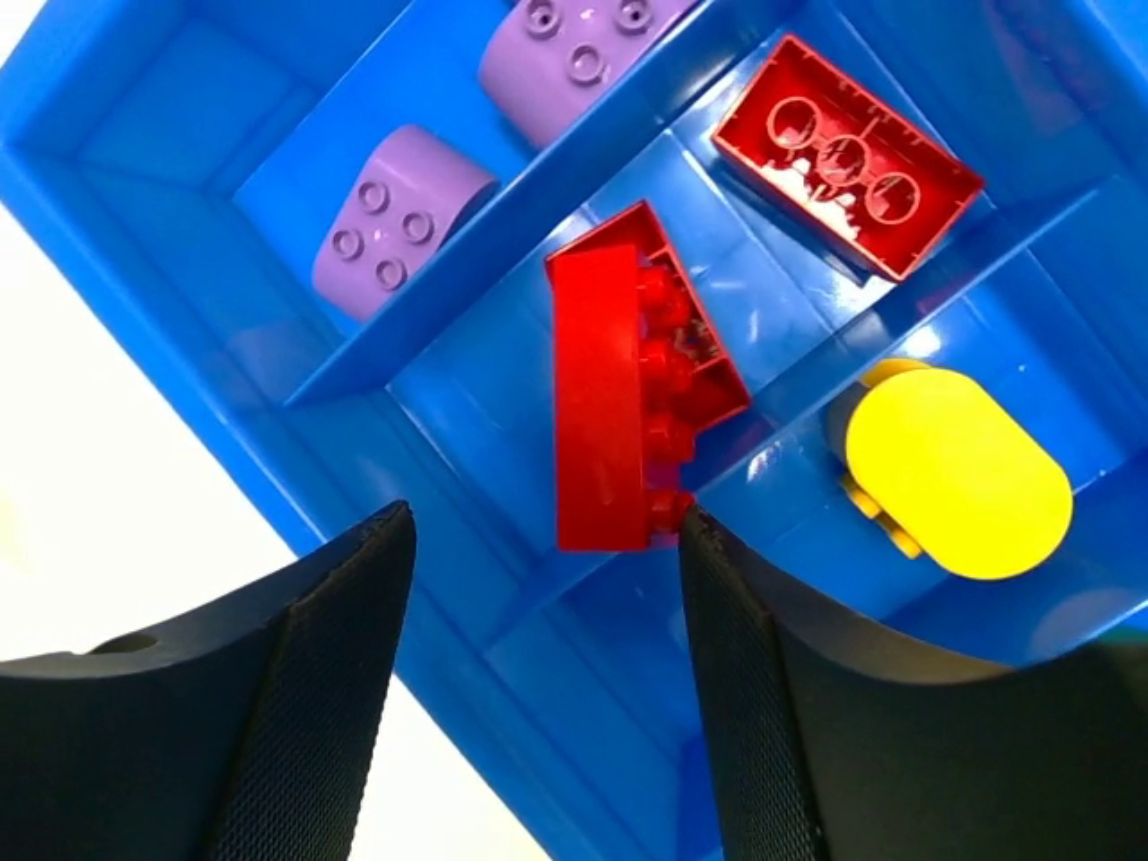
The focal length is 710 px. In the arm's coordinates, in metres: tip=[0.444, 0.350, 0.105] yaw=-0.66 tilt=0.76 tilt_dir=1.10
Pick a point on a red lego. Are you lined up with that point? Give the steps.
Red lego: pixel (619, 404)
Spot straight below the gripper: (544, 519)
Offset right in the image ≈ 0.015 m
Offset up in the image ≈ 0.024 m
Image right, in the arm's axes = (cos(yaw), sin(yaw)) = (cos(-0.66), sin(-0.66)) = (0.790, -0.613)
Image up, in the arm's axes = (-sin(yaw), cos(yaw)) = (0.613, 0.790)
Move = offset right * image right + offset up * image up = 0.015 * (0.790, -0.613) + 0.024 * (0.613, 0.790) = (0.027, 0.010) m
New position = tip + move = (0.444, 0.350) + (0.027, 0.010) = (0.471, 0.360) m
Distance to move = sqrt(0.027^2 + 0.010^2) = 0.029 m
Lined up (within 0.02 m)? 0.029 >= 0.02, so no
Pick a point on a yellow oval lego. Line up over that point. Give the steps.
Yellow oval lego: pixel (956, 470)
Spot straight below the gripper: (544, 519)
Offset right in the image ≈ 0.098 m
Offset up in the image ≈ 0.006 m
Image right, in the arm's axes = (cos(yaw), sin(yaw)) = (cos(-0.66), sin(-0.66)) = (0.790, -0.613)
Image up, in the arm's axes = (-sin(yaw), cos(yaw)) = (0.613, 0.790)
Move = offset right * image right + offset up * image up = 0.098 * (0.790, -0.613) + 0.006 * (0.613, 0.790) = (0.081, -0.055) m
New position = tip + move = (0.444, 0.350) + (0.081, -0.055) = (0.525, 0.295) m
Distance to move = sqrt(0.081^2 + (-0.055)^2) = 0.098 m
Lined up before the move (within 0.02 m)? 0.098 >= 0.02, so no
